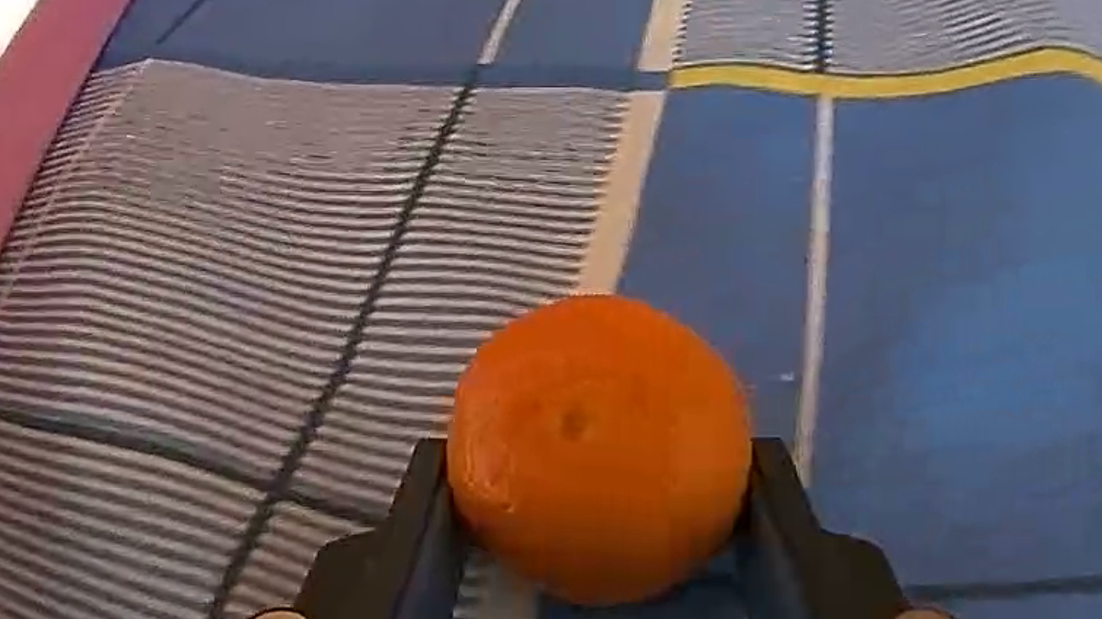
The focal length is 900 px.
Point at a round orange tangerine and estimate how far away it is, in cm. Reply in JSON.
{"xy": [596, 431], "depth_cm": 9.9}
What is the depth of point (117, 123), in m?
0.210
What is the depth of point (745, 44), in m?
0.199
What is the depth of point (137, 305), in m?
0.167
